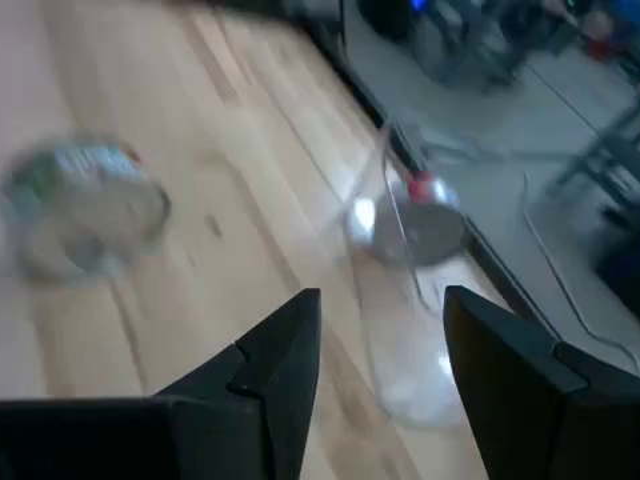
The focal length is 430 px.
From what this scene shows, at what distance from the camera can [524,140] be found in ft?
11.155

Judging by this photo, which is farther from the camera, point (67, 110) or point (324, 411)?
point (67, 110)

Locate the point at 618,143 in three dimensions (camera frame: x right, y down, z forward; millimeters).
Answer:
(1783, -579, 2454)

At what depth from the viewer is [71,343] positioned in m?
0.258

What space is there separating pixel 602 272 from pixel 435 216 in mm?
2651

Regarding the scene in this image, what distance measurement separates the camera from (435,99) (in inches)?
123.06

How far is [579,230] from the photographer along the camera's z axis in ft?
9.124

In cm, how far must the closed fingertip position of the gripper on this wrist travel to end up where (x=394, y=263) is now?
31.2

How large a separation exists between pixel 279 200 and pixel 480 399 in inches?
13.34

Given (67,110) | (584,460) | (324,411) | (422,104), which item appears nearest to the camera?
(584,460)

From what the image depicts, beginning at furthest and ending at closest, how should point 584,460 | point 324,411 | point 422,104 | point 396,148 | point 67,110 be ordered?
point 422,104 → point 396,148 → point 67,110 → point 324,411 → point 584,460

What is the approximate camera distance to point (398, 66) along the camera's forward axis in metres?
3.227

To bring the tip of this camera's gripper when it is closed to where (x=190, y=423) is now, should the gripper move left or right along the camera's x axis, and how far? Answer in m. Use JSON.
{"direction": "left", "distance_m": 0.030}

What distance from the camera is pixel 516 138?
333.7cm

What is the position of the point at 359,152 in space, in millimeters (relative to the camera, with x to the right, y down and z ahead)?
(48, -105, 520)

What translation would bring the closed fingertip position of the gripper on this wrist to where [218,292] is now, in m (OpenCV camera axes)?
(-0.091, 0.020, 0.211)

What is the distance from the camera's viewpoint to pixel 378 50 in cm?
324.6

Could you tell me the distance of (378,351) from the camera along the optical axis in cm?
34.6

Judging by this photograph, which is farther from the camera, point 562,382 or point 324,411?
point 324,411

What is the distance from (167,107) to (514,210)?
2537mm

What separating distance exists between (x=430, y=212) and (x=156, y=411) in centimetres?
34.9

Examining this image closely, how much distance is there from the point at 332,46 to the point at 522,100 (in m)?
3.865

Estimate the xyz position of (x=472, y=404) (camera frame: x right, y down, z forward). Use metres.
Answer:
(0.032, 0.034, 0.087)

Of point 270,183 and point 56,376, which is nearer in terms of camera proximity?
point 56,376

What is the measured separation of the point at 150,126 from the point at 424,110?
2.796m

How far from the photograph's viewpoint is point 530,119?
372.2 centimetres

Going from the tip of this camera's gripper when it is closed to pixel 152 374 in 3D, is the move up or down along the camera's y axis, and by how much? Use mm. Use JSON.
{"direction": "down", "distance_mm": 62}
